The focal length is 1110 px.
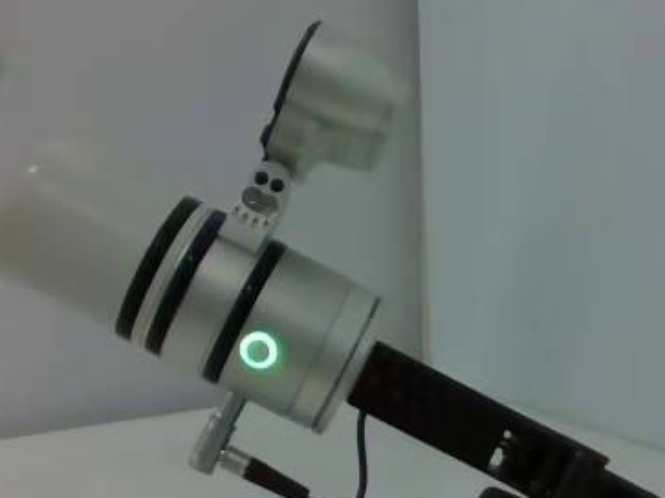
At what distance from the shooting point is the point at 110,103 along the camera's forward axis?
807 mm

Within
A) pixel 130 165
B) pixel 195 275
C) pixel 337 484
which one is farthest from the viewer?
pixel 130 165

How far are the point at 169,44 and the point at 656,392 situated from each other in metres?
0.421

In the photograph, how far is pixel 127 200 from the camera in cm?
38.3

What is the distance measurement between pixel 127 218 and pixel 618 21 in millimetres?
421

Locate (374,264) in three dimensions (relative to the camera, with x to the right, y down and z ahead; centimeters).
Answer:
(3.5, 1.3, 92.8)

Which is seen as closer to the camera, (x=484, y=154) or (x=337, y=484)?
(x=337, y=484)

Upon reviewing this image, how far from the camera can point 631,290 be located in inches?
27.70

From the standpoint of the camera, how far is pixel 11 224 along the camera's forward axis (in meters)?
0.374

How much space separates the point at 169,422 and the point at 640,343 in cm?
34.4

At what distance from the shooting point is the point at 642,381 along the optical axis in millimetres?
702

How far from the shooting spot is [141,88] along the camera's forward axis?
2.677ft

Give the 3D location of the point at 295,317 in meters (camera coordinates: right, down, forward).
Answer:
(-0.013, 0.024, 0.380)

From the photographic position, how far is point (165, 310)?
14.83 inches

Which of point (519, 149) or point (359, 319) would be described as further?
point (519, 149)

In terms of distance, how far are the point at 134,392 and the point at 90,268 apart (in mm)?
479

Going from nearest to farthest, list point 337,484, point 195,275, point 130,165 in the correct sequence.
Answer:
1. point 195,275
2. point 337,484
3. point 130,165

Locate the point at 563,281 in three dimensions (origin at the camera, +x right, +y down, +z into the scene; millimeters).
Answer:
(160, 22, 763)

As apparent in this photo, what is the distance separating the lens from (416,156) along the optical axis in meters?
0.931

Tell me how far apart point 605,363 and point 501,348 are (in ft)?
0.385

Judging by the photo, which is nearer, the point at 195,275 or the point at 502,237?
the point at 195,275

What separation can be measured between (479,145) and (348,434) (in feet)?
0.790

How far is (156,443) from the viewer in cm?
75.9
